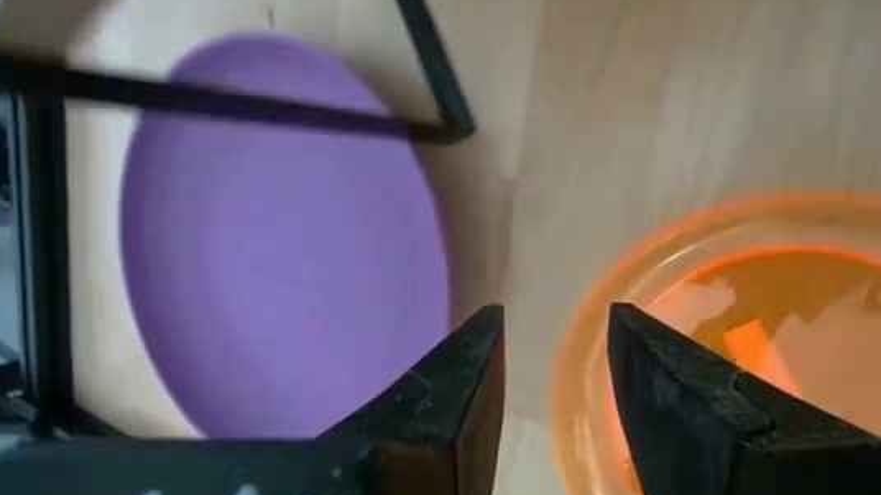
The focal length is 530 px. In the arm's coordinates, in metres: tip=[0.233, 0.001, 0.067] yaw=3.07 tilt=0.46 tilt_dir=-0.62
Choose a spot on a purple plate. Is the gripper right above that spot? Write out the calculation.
Purple plate: pixel (285, 259)
Where the gripper would land: (639, 269)
Gap right in the picture ~ -0.170 m
Gap up in the picture ~ -0.006 m
Picture right, in the arm's axes = (cos(yaw), sin(yaw)) = (cos(3.07), sin(3.07)) = (-0.997, 0.072)
Picture up, in the arm's axes = (-sin(yaw), cos(yaw)) = (-0.072, -0.997)
Move = gap right * picture right + gap up * picture up = -0.170 * (-0.997, 0.072) + (-0.006) * (-0.072, -0.997) = (0.170, -0.006) m
New position = tip + move = (0.233, 0.001) + (0.170, -0.006) = (0.403, -0.005) m
Length of the move = sqrt(0.170**2 + (-0.006)**2) = 0.170 m
Lined up (within 0.02 m)? 0.170 >= 0.02, so no
